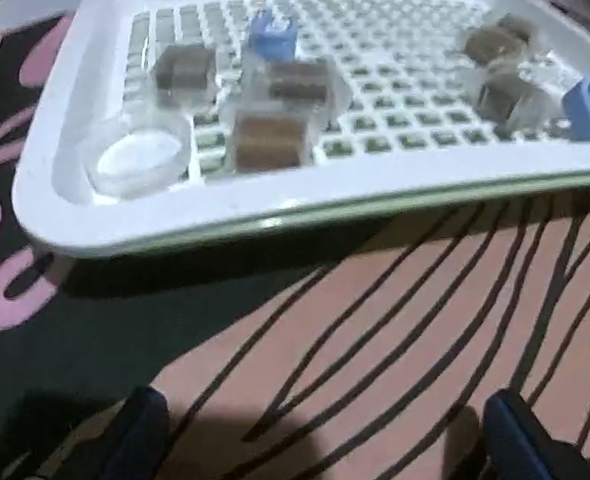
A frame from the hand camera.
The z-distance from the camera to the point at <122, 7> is 27.3 centimetres.
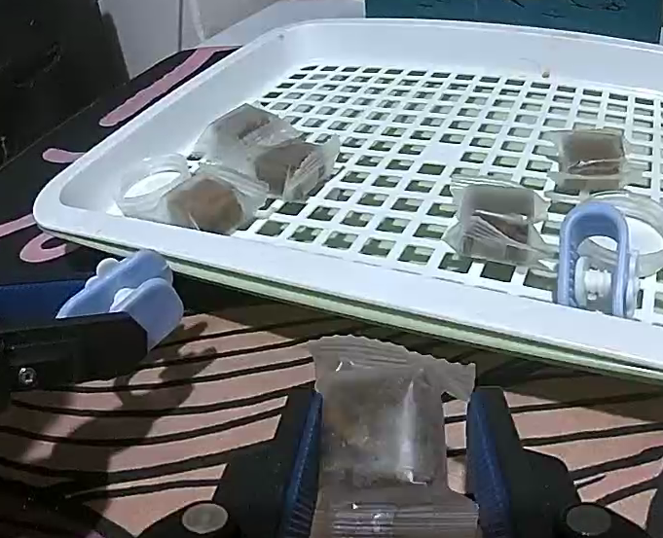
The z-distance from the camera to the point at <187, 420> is 19.2 centimetres.
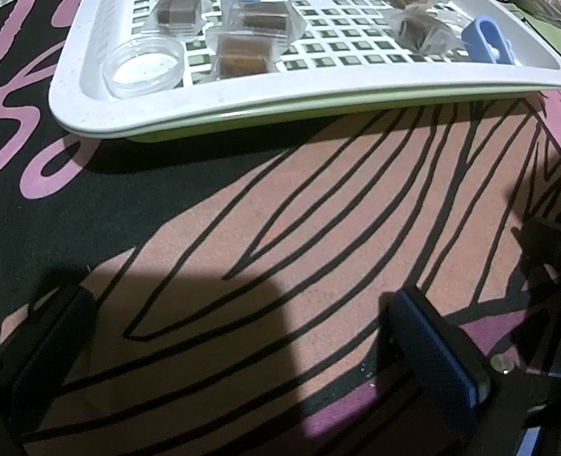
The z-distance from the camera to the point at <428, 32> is 17.3 centimetres.
